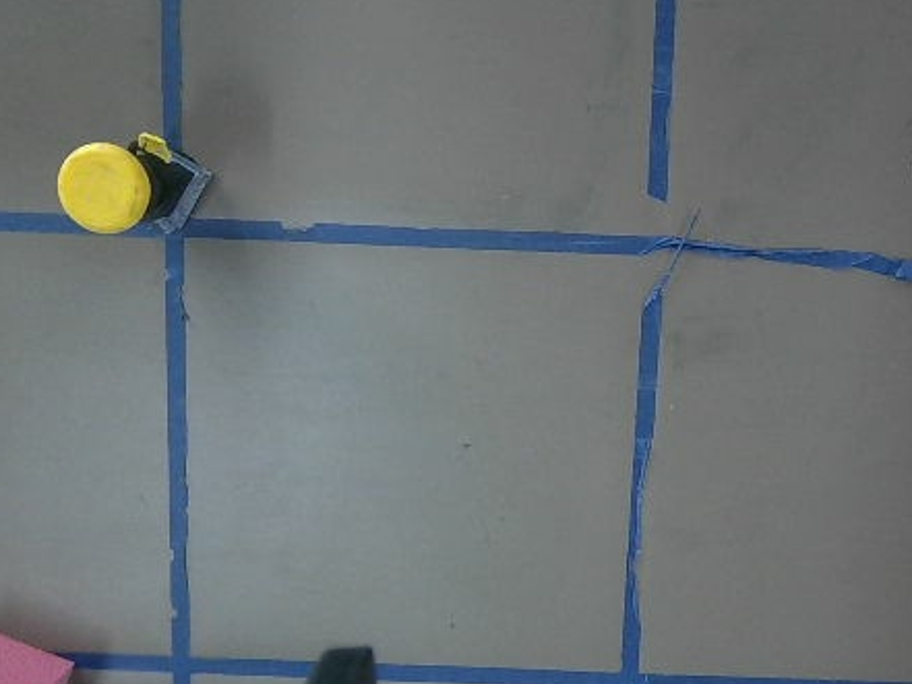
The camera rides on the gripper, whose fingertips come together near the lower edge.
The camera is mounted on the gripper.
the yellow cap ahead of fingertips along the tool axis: 9.8 inches.
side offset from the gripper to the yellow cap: Left 8.6 inches.
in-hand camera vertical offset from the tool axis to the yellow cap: Up 3.6 inches.
